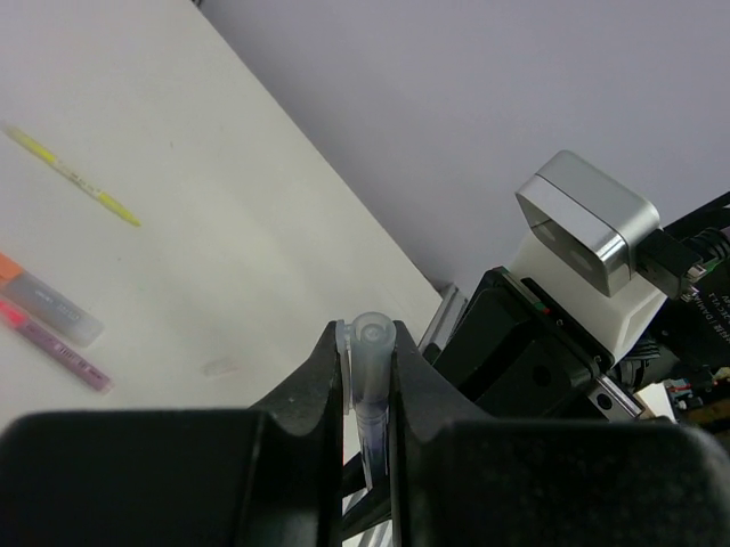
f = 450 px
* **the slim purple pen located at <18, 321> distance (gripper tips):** 32 cm.
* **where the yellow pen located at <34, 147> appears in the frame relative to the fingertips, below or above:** Above.
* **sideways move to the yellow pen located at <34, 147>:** Left: 31 cm.
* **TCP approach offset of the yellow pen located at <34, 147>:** 28 cm.
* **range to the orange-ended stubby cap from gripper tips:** 33 cm.
